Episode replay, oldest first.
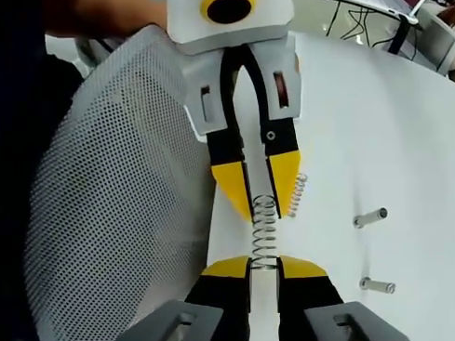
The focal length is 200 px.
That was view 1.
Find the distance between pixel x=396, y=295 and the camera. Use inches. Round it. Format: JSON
{"result_in": 6}
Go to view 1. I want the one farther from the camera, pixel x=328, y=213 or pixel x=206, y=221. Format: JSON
{"result": "pixel x=206, y=221"}
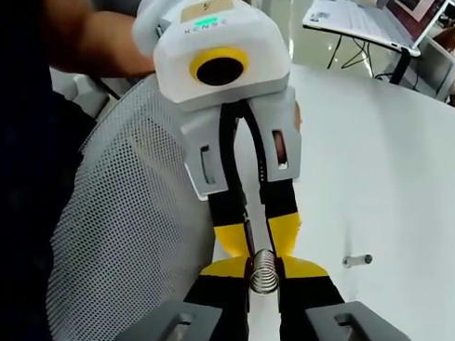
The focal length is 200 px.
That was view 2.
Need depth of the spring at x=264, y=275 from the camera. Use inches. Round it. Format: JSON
{"result_in": 4}
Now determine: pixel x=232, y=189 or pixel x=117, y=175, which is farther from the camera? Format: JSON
{"result": "pixel x=117, y=175"}
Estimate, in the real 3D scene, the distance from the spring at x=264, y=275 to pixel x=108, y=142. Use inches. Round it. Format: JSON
{"result_in": 7}
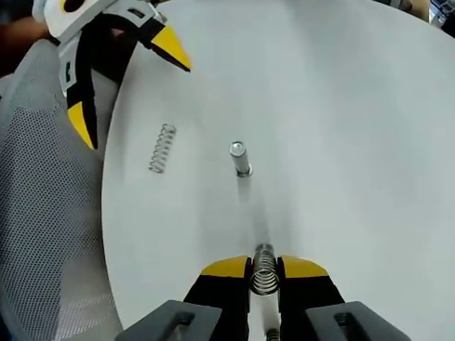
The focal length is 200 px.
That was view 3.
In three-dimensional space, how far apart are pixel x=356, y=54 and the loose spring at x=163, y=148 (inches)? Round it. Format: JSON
{"result_in": 12}
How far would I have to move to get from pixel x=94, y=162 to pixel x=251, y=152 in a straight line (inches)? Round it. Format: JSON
{"result_in": 8}
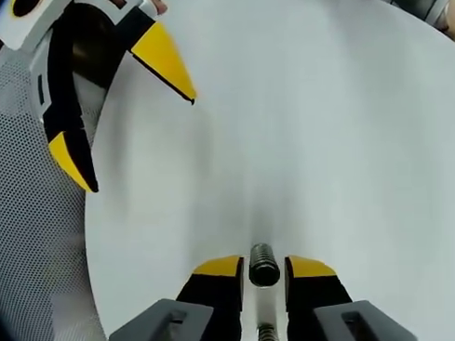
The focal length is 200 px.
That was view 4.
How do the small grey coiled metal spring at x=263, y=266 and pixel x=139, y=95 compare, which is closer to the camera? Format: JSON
{"result": "small grey coiled metal spring at x=263, y=266"}
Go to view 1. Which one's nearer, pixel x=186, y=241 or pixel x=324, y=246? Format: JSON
{"result": "pixel x=324, y=246"}
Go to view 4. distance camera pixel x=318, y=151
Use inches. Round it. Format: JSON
{"result_in": 6}
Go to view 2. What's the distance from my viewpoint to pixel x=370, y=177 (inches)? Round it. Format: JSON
{"result_in": 10}
